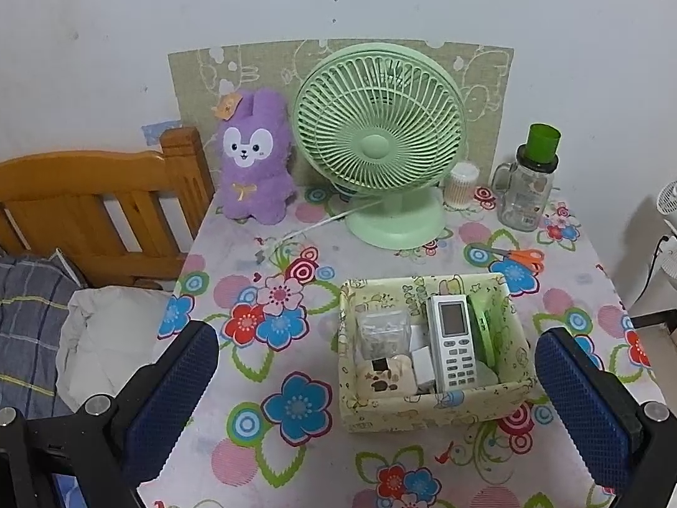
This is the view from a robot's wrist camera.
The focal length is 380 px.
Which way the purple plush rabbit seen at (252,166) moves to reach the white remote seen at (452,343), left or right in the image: right.
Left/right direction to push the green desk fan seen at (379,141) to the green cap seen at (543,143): right.
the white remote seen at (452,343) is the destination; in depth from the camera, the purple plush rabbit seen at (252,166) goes closer
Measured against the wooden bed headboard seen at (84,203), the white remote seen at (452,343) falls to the right in the image.
